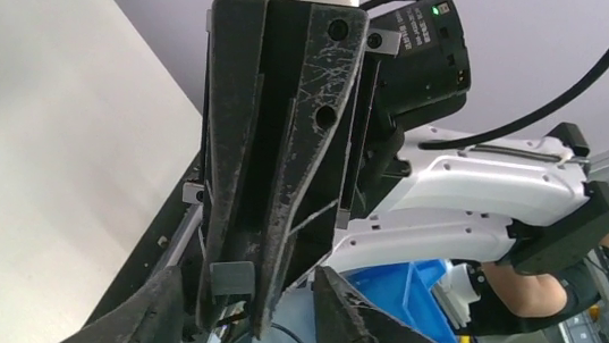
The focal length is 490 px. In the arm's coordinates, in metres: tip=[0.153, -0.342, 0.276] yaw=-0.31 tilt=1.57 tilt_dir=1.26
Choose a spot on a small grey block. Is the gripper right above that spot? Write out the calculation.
Small grey block: pixel (233, 278)
Where the gripper would land: (237, 281)
Offset right in the picture ≈ 0.000 m
Offset up in the picture ≈ 0.001 m
Picture right, in the arm's axes = (cos(yaw), sin(yaw)) = (cos(-0.31), sin(-0.31)) = (0.952, -0.305)
Picture up, in the arm's axes = (-sin(yaw), cos(yaw)) = (0.305, 0.952)
Move = offset right · picture right + offset up · picture up = 0.000 · (0.952, -0.305) + 0.001 · (0.305, 0.952) = (0.000, 0.001) m
Goal = tip + move = (0.153, -0.342) + (0.000, 0.001) = (0.153, -0.341) m
Length of the move = √(0.000² + 0.001²) = 0.001 m
Lined up (within 0.02 m)? 0.001 < 0.02, so yes
